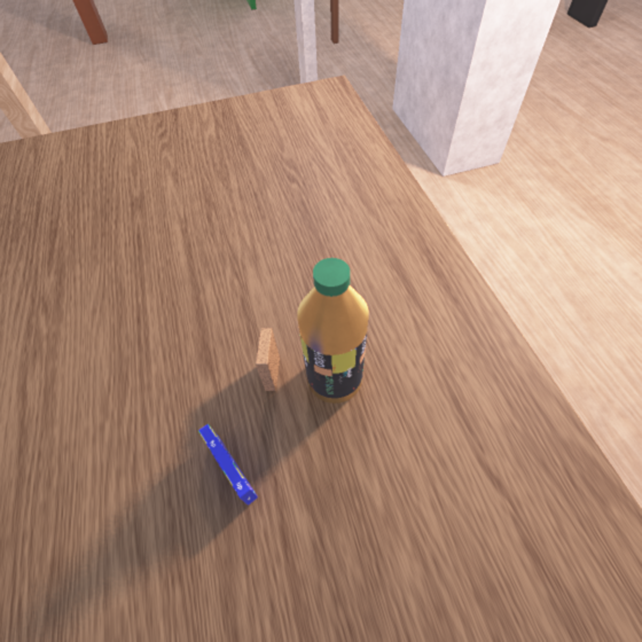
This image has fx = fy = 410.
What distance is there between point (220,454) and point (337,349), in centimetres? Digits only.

16.0

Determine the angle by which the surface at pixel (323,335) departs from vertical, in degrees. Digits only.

27

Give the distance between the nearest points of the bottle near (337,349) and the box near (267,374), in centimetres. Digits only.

3.6

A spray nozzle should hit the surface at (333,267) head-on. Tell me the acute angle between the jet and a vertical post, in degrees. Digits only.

0

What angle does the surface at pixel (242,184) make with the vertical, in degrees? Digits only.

90

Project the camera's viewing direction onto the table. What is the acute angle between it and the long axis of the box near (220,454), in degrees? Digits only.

34

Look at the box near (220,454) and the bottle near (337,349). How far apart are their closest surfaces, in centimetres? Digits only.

11.3

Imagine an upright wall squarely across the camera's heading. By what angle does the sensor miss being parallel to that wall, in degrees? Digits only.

57

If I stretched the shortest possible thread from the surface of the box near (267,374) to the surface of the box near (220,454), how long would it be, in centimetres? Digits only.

7.2

